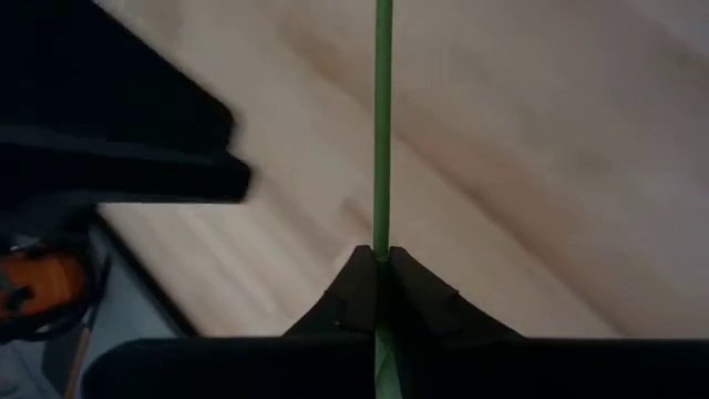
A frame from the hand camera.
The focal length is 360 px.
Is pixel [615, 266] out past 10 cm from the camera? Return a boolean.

true

